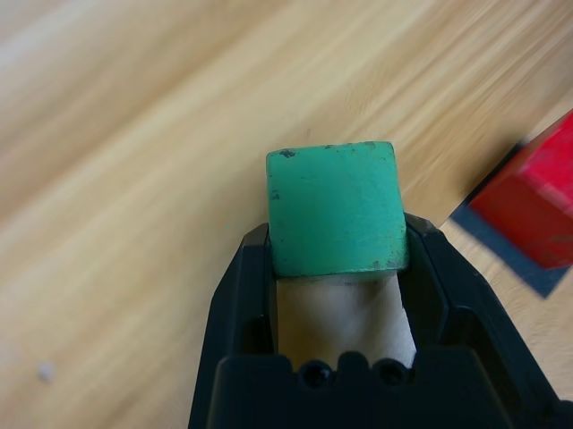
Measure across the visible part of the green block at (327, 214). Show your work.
Physical size ≈ 4.1 cm
Edge pixels: (269, 220), (403, 208)
Apparent size = √((403 − 269)² + (220 − 208)²) = 135 px
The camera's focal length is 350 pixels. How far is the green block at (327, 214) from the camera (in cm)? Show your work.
Depth = focal length × physical size / apparent size = 350 × 4.1 / 135 = 10.6 cm
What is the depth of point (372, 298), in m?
0.14
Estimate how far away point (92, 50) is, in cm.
18.5
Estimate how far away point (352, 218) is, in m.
0.11
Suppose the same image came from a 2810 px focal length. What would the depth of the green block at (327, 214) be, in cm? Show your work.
Depth = focal length × physical size / apparent size = 2810 × 4.1 / 135 = 85.3 cm
